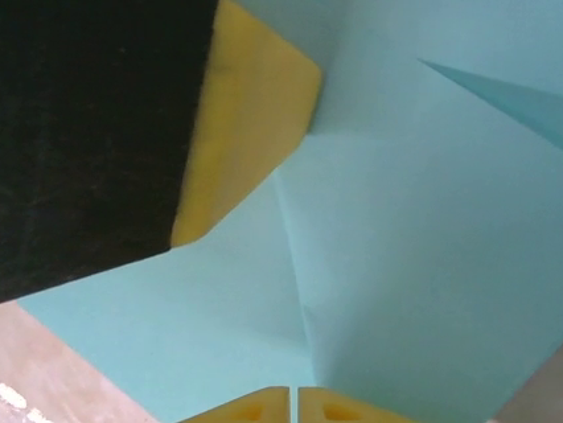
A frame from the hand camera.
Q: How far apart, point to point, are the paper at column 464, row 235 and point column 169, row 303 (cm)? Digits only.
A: 7.5
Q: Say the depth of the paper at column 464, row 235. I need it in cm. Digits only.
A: 9.3
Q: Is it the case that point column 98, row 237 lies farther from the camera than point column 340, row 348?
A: no
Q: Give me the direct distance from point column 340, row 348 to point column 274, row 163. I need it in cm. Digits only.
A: 4.4
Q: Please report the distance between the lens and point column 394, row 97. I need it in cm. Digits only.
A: 9.4
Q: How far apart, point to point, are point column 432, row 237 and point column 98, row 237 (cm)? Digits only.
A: 6.0
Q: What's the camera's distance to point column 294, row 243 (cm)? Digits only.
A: 11.1
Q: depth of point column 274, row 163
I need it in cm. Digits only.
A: 9.3
